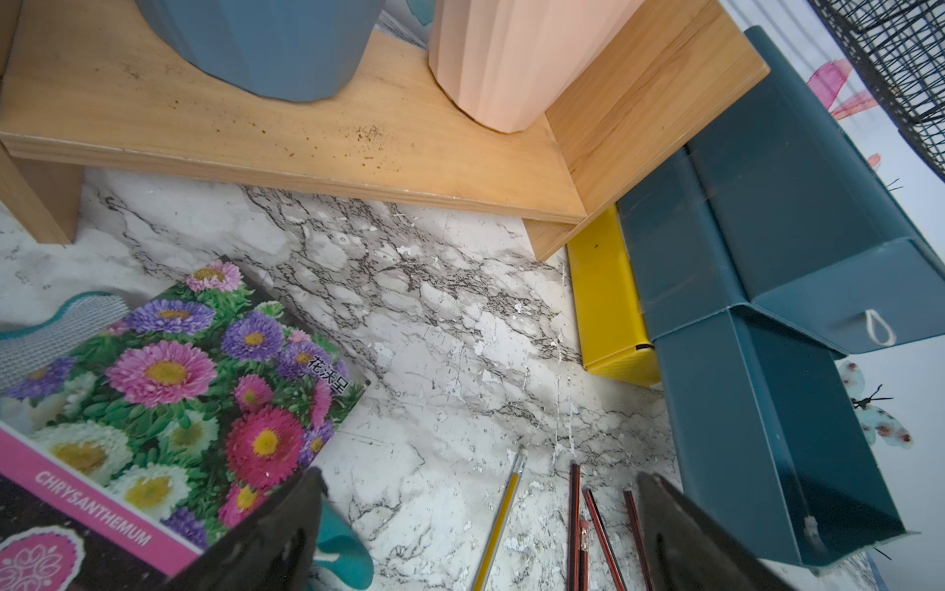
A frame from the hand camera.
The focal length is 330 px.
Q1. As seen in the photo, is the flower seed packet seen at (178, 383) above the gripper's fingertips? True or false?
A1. True

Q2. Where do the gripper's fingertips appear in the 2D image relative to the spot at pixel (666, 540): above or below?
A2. Above

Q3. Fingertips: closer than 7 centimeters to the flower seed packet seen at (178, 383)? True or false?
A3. False

